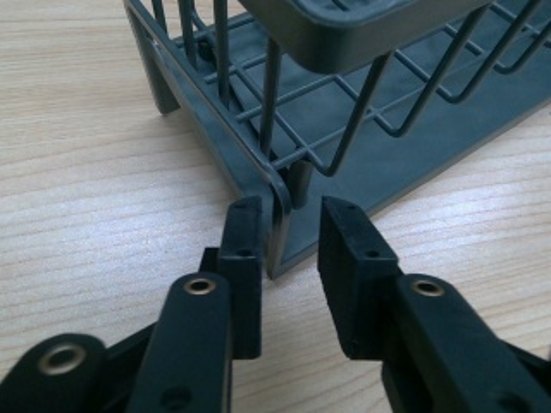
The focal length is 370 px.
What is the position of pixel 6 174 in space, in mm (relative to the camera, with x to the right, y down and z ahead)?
(-113, -13, 149)

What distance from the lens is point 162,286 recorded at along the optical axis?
0.441ft

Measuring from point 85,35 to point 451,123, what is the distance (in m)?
0.188

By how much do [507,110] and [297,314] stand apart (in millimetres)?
133

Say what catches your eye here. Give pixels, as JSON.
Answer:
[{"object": "wire basket", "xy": [338, 129]}]

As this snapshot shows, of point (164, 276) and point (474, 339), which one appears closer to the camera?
point (474, 339)

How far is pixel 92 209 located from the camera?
0.478 feet

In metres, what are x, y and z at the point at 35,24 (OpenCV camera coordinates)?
(-0.129, -0.098, 0.191)

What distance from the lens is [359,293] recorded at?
0.246 feet

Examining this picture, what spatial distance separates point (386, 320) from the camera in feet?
0.248

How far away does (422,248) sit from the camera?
151 millimetres

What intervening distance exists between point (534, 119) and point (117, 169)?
7.88 inches

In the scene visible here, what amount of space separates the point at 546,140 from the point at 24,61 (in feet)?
0.849

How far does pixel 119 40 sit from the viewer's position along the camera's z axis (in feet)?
0.630

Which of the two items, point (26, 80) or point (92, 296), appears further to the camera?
point (26, 80)

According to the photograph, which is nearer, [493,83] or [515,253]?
[515,253]

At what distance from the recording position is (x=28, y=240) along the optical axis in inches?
5.39

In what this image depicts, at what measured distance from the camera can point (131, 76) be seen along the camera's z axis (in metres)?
0.181
